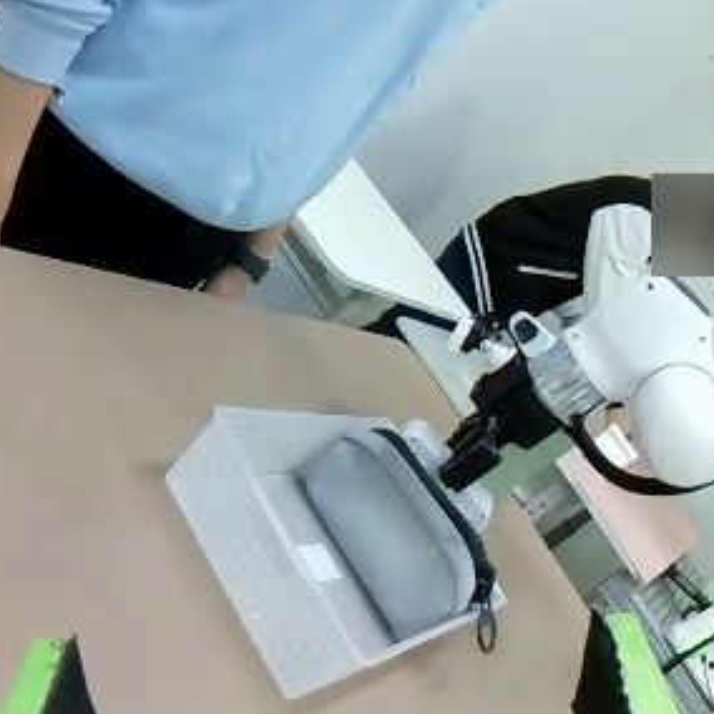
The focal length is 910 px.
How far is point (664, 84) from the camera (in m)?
2.965
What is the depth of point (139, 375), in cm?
74.3
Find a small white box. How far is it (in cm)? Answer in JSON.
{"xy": [302, 607], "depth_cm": 59.5}
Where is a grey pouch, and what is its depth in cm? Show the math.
Location: (413, 551)
Endpoints: (342, 438), (454, 614)
Apparent span = sqrt((454 - 342)**2 + (614 - 438)**2) = 209 px
Physical span ~ 18.3 cm
Depth = focal length * physical span / apparent span = 910 * 18.3 / 209 = 79.7 cm
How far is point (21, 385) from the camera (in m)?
0.625
